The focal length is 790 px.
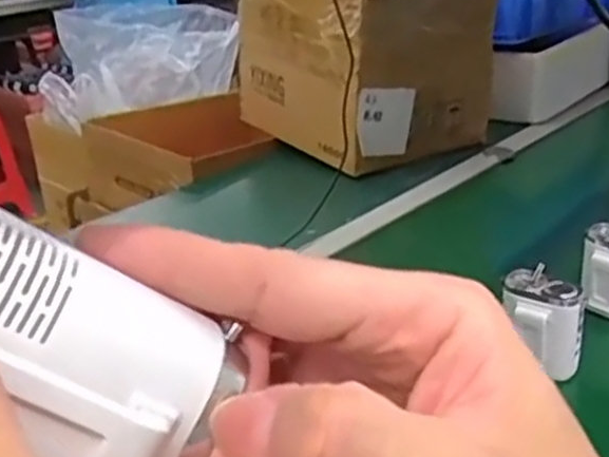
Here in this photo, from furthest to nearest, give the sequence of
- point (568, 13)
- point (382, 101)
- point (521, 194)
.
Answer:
point (568, 13) → point (521, 194) → point (382, 101)

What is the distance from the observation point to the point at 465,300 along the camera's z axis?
177 millimetres

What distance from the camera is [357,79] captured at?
3.625ft

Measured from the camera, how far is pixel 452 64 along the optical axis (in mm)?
1184

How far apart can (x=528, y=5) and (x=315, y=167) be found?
0.531m

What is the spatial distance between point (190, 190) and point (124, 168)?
202 millimetres

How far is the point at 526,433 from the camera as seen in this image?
0.542 ft

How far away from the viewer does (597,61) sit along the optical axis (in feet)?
5.120

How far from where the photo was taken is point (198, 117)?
4.988 feet

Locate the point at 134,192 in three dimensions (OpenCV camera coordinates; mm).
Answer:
(-285, -60, 1352)

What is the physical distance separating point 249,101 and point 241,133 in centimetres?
15.6

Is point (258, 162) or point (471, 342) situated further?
point (258, 162)

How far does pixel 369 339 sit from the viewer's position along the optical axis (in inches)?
6.96

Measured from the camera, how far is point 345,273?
6.98 inches

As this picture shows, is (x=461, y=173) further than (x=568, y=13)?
No

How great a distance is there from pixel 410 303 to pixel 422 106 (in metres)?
1.051

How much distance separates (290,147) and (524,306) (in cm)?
69.7

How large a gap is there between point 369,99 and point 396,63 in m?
0.068

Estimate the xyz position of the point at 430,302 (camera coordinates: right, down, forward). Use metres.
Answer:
(0.028, 0.016, 0.175)

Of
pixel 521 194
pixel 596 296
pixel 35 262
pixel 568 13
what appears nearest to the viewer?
pixel 35 262

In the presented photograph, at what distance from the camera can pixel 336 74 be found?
1.155 meters

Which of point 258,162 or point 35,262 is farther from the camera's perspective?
point 258,162

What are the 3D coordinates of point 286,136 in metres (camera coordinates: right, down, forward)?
(-0.029, -0.151, 1.315)
